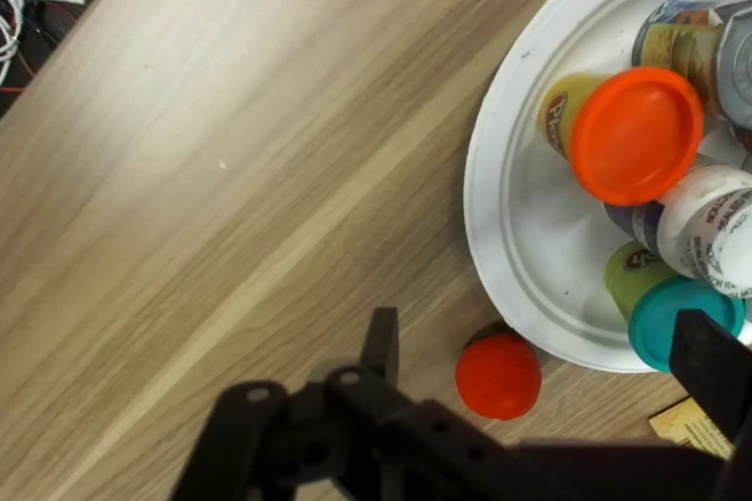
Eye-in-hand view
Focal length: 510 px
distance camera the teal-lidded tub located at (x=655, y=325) 22.9 cm
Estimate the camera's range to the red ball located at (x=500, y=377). 24.8 cm
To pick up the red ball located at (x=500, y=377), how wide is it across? 4.5 cm
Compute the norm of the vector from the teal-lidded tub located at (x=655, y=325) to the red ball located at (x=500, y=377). 7.5 cm
